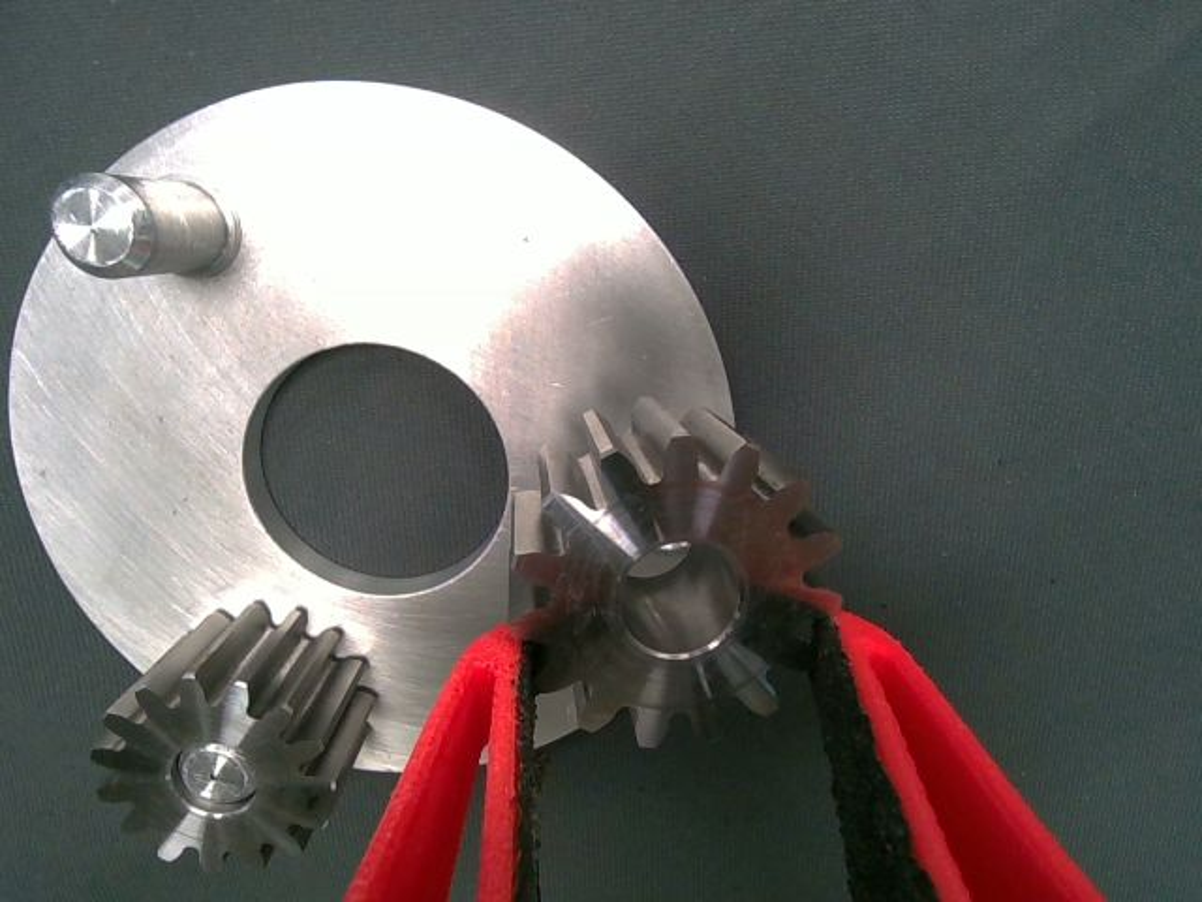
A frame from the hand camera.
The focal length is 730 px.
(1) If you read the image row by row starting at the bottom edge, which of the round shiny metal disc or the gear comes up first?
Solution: the gear
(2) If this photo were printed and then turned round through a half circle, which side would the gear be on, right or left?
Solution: right
